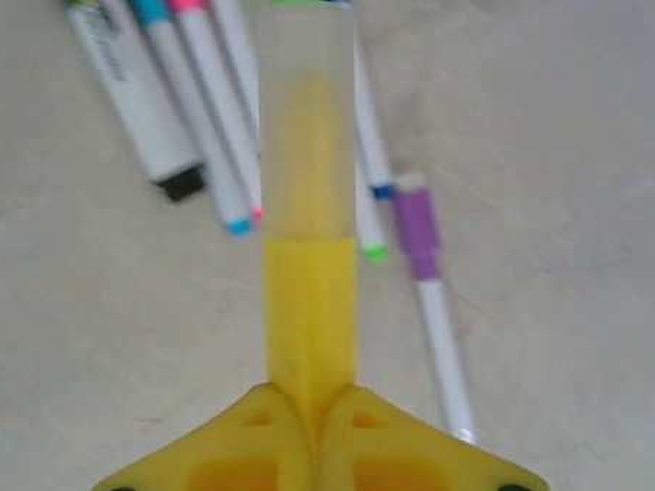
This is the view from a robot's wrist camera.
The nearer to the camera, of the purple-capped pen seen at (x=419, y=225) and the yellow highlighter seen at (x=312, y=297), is the yellow highlighter.
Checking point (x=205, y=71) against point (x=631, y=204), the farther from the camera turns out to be point (x=631, y=204).
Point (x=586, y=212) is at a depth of 269 mm.
